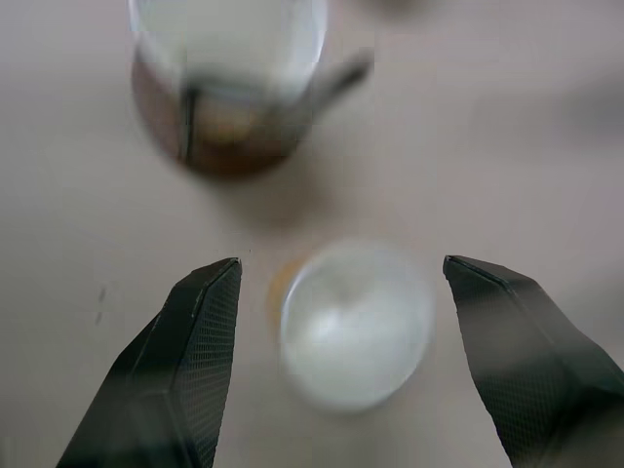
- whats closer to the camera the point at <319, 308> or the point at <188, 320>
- the point at <188, 320>
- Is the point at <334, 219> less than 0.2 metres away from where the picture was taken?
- no
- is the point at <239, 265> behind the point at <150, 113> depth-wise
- no
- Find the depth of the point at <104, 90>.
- about 0.217 metres
